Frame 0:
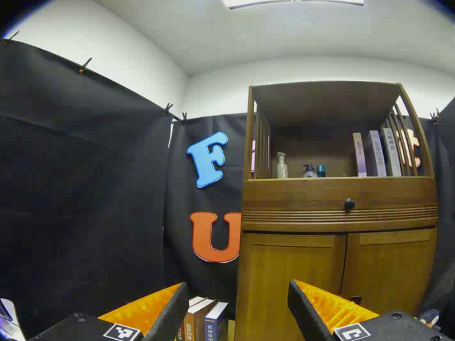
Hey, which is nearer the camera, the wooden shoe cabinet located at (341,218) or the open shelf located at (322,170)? the wooden shoe cabinet
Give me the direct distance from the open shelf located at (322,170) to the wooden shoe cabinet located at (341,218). 15.2 inches
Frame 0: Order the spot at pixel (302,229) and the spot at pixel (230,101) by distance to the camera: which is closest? the spot at pixel (302,229)
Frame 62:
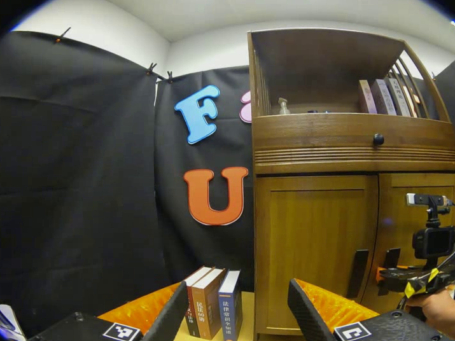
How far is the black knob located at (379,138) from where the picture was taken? 12.9 inches
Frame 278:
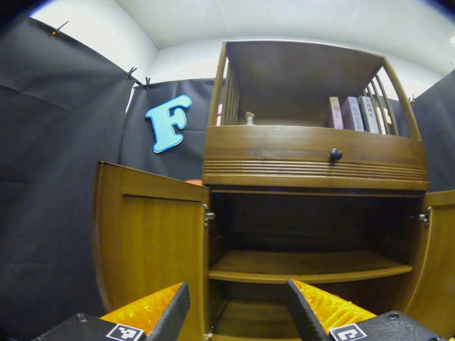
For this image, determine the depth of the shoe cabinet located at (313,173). 14.6 inches
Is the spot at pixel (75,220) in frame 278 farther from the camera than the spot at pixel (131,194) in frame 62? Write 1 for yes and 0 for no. 0
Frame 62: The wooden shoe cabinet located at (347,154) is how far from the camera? 14.0 inches
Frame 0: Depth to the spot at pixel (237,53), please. 78.2 inches
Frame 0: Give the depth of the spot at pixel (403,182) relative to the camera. 14.2 inches
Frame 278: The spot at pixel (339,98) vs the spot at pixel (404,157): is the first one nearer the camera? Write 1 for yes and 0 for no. 0
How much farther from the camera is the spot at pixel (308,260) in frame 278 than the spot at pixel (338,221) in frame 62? 4.5 inches
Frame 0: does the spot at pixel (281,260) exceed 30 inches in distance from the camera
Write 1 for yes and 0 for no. 0
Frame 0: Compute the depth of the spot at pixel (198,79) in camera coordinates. 85.2 inches
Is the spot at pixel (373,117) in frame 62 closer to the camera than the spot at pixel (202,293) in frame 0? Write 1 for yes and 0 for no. 1
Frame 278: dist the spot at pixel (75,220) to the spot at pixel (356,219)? 43.0 inches
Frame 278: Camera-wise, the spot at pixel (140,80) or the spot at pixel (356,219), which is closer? the spot at pixel (356,219)
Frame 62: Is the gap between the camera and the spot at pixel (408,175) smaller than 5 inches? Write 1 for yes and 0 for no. 0
